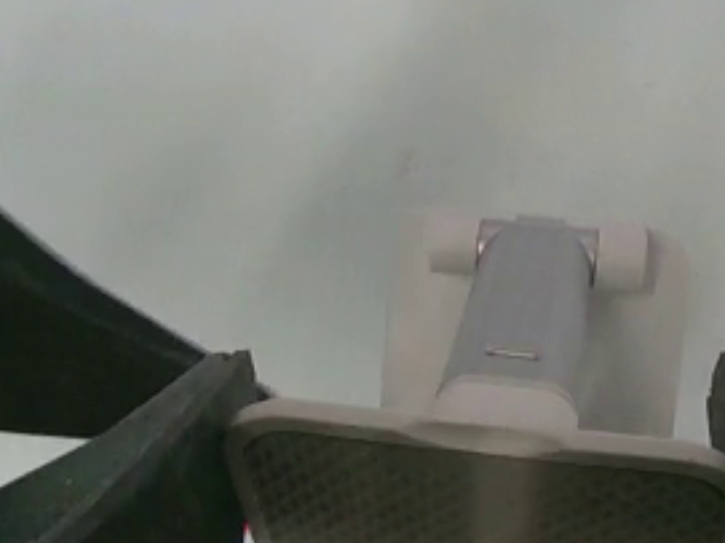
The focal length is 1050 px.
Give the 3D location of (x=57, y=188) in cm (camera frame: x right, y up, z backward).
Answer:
(-11.5, 3.2, -41.7)

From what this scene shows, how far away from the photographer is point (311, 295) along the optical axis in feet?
1.247

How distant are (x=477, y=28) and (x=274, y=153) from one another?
8.9 cm

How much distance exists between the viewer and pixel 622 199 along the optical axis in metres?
0.357

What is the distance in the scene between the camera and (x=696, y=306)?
0.342 metres

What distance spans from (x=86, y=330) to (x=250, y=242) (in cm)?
23.0

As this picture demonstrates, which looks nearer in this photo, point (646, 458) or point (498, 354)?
point (646, 458)

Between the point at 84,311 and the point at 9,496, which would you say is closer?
the point at 9,496

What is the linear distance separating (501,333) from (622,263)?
2.39 inches

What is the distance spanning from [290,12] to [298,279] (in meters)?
0.105

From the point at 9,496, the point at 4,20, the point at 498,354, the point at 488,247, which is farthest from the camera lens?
the point at 4,20

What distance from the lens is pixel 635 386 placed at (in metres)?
0.236

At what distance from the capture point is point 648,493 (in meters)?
0.124

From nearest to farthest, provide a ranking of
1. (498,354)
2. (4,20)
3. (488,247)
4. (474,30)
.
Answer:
(498,354), (488,247), (474,30), (4,20)

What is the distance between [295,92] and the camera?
1.309ft

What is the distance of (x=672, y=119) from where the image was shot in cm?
35.8

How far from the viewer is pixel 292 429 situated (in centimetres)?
13.0

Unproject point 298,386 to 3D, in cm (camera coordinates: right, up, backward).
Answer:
(-2.2, -4.0, -37.4)

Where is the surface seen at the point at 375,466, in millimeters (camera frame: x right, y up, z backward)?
(2, -24, -131)

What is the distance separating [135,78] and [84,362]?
27.4cm

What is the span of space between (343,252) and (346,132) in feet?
0.150

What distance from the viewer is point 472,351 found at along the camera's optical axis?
16.1 cm
